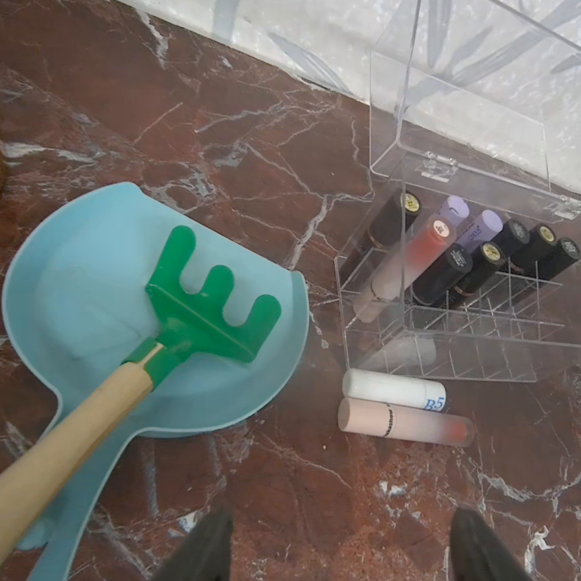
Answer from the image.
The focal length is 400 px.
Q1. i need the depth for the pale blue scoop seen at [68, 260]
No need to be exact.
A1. That's 216 millimetres.

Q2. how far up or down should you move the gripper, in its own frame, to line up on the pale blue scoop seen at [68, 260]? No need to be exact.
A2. Just 11 millimetres up.

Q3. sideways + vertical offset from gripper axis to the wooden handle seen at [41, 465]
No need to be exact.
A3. It's 104 millimetres to the left and 21 millimetres down.

